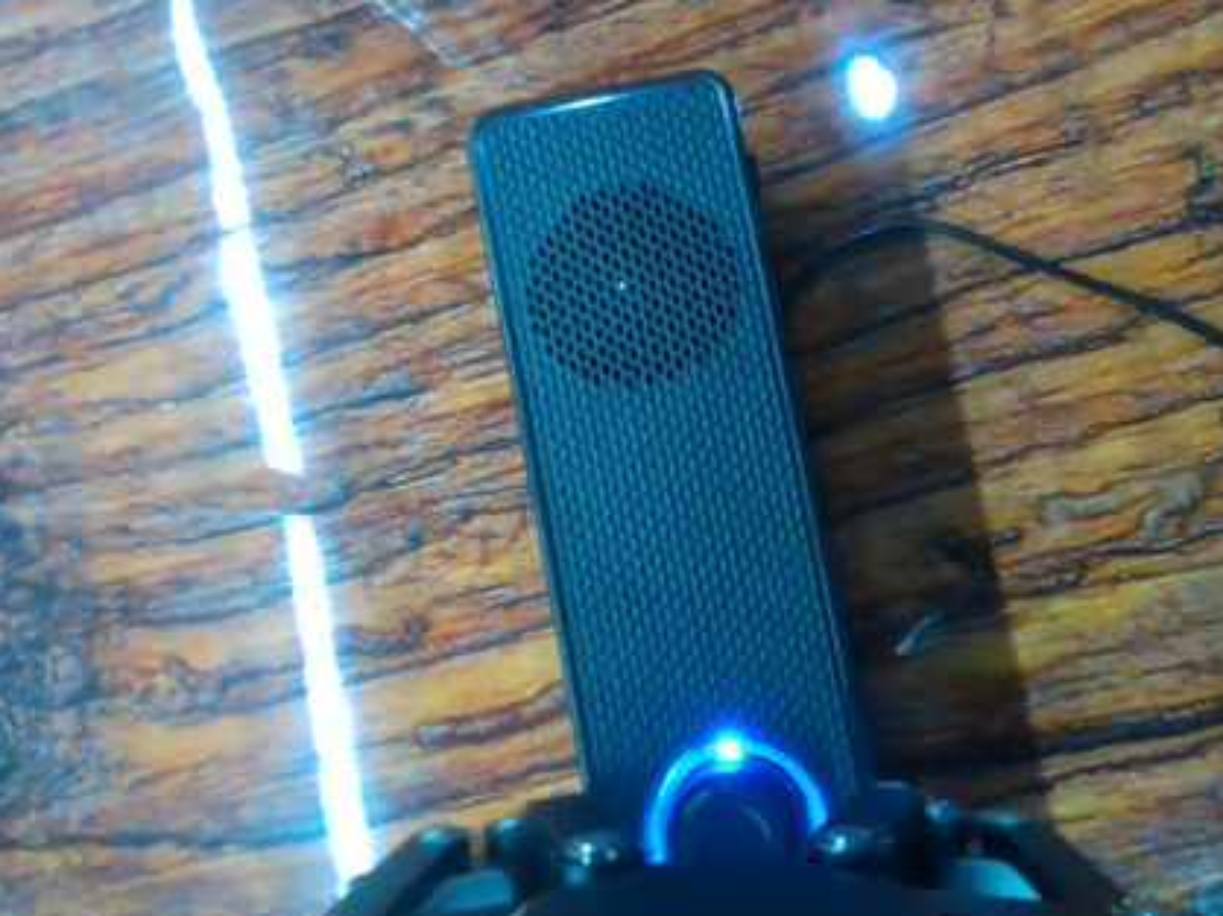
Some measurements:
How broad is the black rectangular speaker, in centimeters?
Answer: 5.7 centimeters.
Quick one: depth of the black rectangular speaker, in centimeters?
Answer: 26.8 centimeters.
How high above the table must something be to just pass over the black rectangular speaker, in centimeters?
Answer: 6.2 centimeters.
